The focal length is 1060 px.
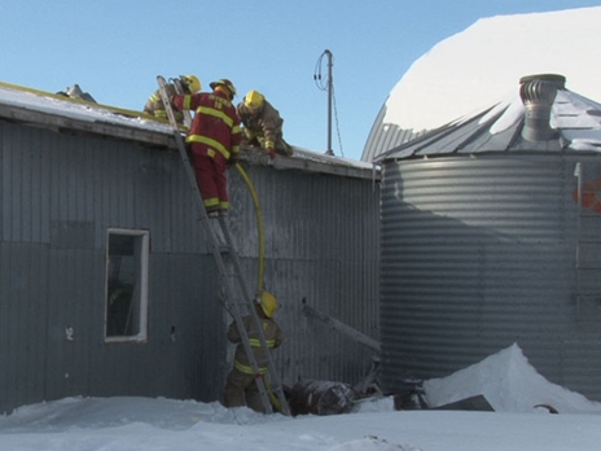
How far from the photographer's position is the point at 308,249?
1542 cm

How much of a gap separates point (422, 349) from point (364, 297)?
301cm

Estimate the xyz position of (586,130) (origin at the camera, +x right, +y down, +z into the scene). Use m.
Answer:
(3.72, -1.24, 13.68)

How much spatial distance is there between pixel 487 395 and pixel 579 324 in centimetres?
148

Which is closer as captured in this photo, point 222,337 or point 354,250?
point 222,337

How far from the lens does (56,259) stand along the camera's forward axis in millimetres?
11266

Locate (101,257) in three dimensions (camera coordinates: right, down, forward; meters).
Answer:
(-2.21, 0.35, 11.82)

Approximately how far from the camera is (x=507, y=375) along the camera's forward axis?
42.4ft

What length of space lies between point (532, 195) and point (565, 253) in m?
0.83

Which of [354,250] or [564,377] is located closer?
[564,377]

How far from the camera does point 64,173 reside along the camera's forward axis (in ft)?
37.3

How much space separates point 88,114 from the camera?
11.9 m

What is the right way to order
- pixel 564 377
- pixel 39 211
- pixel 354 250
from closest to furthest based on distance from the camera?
pixel 39 211 → pixel 564 377 → pixel 354 250

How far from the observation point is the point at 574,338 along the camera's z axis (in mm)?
13080

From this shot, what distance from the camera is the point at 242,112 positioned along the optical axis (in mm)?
14264

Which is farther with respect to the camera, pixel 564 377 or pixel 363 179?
pixel 363 179

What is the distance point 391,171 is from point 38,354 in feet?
18.8

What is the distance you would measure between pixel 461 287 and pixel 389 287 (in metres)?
1.34

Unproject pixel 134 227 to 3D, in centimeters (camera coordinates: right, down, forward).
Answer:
(-191, 2, 1220)

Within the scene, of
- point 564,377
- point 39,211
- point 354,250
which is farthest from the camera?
point 354,250

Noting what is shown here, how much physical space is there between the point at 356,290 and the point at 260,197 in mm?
3011

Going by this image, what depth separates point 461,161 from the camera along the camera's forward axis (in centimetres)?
1355

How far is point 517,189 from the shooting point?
13221mm
